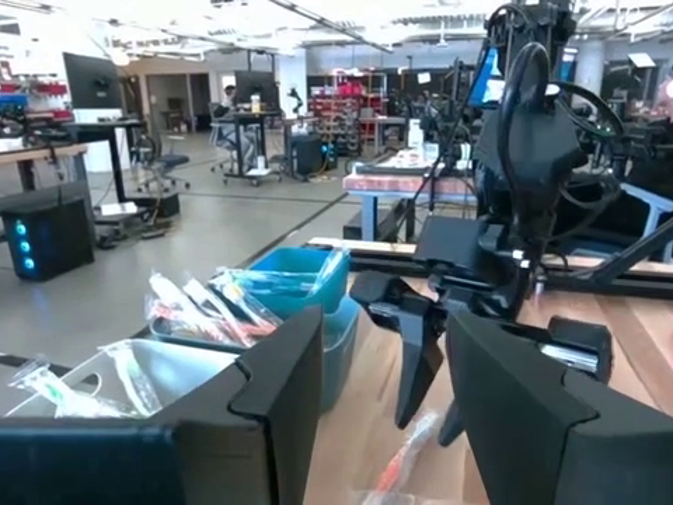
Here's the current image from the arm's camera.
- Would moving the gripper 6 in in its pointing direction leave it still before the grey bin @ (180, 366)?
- Yep.
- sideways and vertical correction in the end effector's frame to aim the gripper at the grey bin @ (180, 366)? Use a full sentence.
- Move the gripper 16.6 cm to the left and 18.6 cm down.
